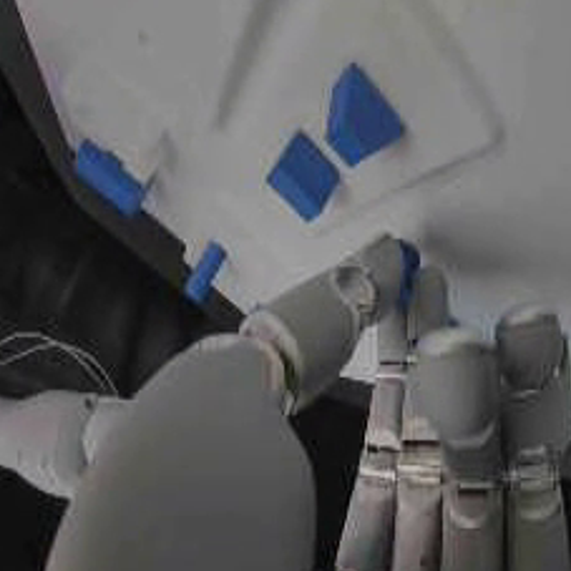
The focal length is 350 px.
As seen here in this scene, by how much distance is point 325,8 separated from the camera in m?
0.081

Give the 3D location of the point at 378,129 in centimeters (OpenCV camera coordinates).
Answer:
(2.4, -3.5, 9.0)

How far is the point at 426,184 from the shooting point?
0.112 m

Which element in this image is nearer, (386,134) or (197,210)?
(386,134)

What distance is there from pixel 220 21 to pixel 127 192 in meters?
0.183

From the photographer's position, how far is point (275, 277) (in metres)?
0.261

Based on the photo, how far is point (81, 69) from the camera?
17.2 centimetres

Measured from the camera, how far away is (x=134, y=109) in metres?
0.188

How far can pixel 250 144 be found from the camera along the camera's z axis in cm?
15.6

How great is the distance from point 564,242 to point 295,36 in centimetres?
9.8

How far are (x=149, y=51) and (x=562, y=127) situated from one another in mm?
152

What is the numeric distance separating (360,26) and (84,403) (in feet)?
1.341

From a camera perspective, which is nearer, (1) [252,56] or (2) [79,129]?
(1) [252,56]

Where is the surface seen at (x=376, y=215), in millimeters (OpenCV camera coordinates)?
(37, -25, 140)

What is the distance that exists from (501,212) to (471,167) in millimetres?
17

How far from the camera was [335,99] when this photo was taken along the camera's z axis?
0.297ft

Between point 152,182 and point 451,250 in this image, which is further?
point 152,182

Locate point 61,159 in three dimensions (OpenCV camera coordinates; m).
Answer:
(-0.333, -0.167, 0.457)

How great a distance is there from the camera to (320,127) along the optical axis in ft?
0.380

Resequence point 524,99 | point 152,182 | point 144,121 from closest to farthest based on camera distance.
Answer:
1. point 524,99
2. point 144,121
3. point 152,182

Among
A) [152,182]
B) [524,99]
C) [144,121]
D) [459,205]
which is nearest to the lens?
[524,99]

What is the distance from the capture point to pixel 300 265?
8.61 inches

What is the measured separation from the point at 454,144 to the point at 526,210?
30 mm
